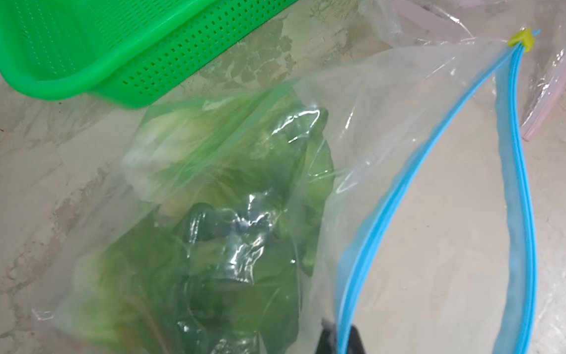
Operator: From the camera's point of view, is pixel (2, 169) or pixel (465, 309) farther away?
Robot: Pixel (2, 169)
Operator: Is it pixel (502, 160) or pixel (187, 82) that's closer to the camera?
Robot: Pixel (502, 160)
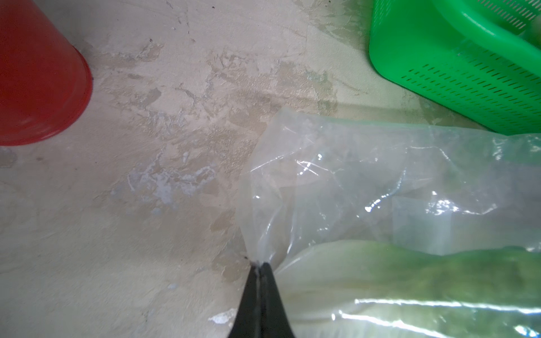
Operator: From the camera's point of view, is pixel (62, 150) or pixel (274, 29) farther away?
Robot: Pixel (274, 29)
Operator: Is it pixel (62, 193) or pixel (445, 51) that's closer to the camera?
Robot: Pixel (62, 193)
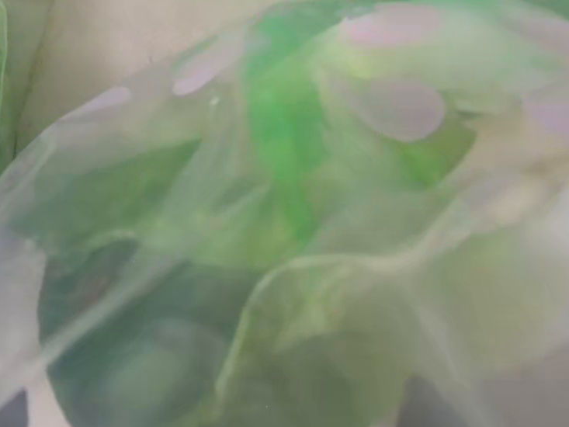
Operator: From the camera's point of view, is pixel (149, 23) or pixel (0, 88) farther away?
Robot: Pixel (149, 23)
Operator: Is it pixel (3, 384) or pixel (21, 3) that's closer to the camera?
Robot: Pixel (3, 384)
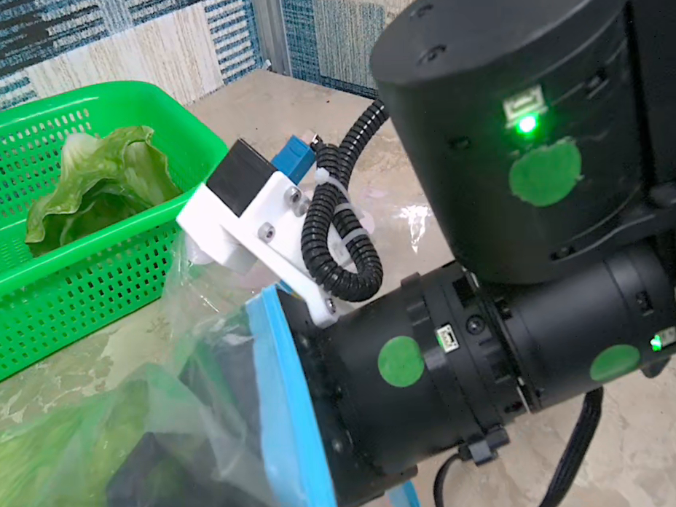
Operator: From the camera's point of view, is pixel (568, 294) or pixel (33, 188) farther away?
Robot: Pixel (33, 188)
Operator: Is it pixel (430, 323) or pixel (213, 80) that's closer to the camera?
Robot: Pixel (430, 323)
